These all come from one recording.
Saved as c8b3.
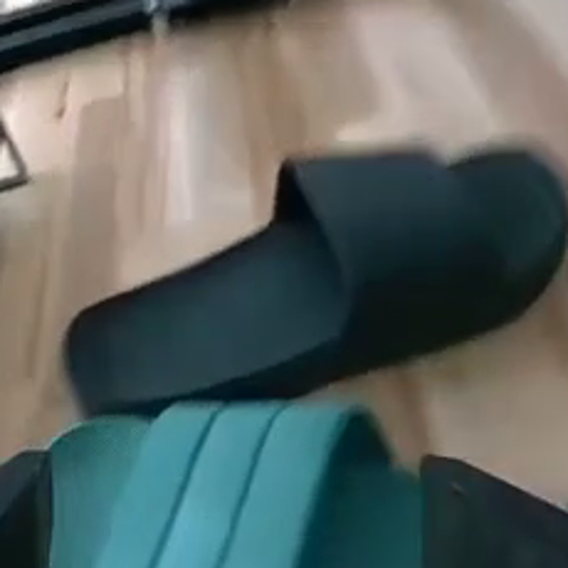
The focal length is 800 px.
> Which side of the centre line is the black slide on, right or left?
right
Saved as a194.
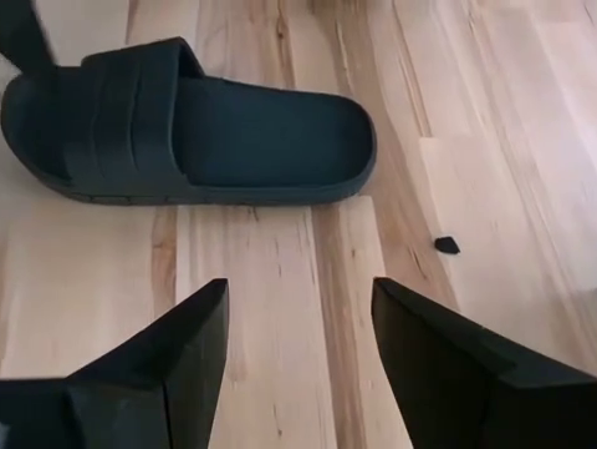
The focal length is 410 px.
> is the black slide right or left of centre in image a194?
left
